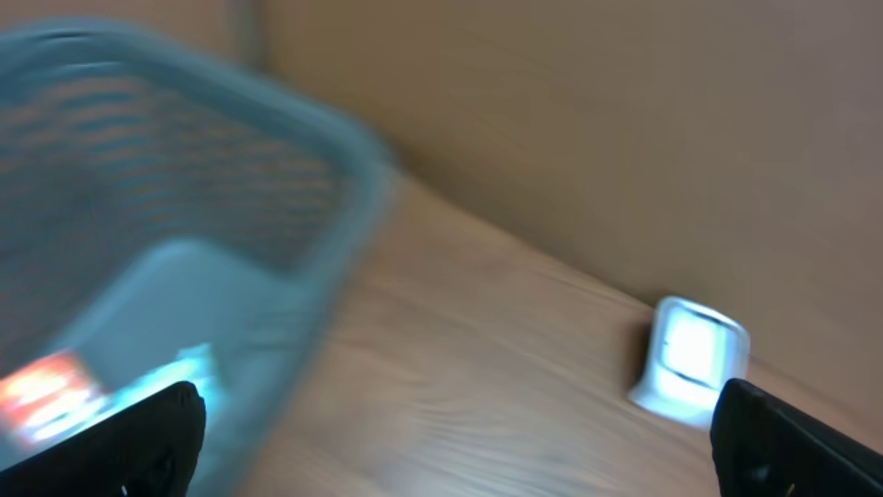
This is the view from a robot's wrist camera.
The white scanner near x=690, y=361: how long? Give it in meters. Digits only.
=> 0.141
